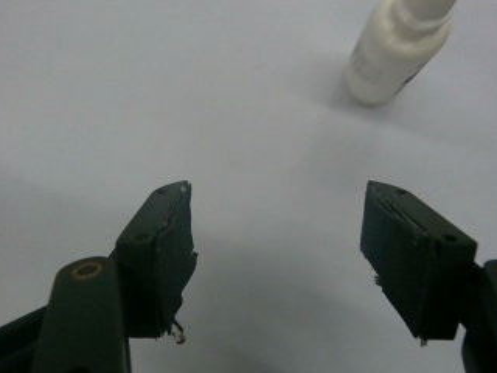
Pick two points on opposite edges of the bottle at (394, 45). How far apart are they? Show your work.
Physical span ≈ 2.7 cm
Opposite edges: (364, 30), (428, 62)
Span in pixels = √((428 − 364)² + (62 − 30)²) = 72 px
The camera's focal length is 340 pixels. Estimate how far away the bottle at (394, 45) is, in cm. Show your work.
Distance from the camera = focal length × physical span ÷ span in pixels = 340 × 2.7 ÷ 72 = 12.8 cm
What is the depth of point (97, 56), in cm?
18.9
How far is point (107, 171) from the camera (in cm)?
18.0
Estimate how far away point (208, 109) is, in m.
0.181
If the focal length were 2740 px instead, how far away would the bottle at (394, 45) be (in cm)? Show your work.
Distance from the camera = focal length × physical span ÷ span in pixels = 2740 × 2.7 ÷ 72 = 102.8 cm
